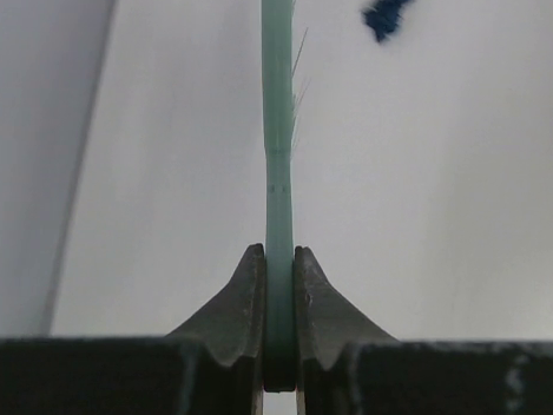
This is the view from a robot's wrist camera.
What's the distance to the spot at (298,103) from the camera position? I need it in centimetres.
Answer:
41.7 cm
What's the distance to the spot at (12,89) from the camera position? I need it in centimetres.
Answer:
43.9 cm
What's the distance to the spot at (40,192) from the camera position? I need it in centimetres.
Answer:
48.9 cm
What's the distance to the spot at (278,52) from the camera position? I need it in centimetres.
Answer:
16.1 cm
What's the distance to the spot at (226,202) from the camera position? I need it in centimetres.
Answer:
43.2 cm
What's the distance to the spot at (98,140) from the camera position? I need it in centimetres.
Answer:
47.3 cm
